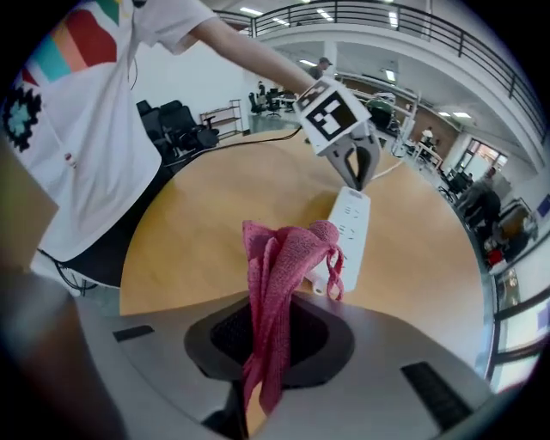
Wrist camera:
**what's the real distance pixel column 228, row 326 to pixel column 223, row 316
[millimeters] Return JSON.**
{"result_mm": 6}

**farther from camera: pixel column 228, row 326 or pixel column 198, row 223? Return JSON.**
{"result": "pixel column 198, row 223"}

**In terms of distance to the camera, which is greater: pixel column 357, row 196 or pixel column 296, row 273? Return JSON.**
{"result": "pixel column 357, row 196"}

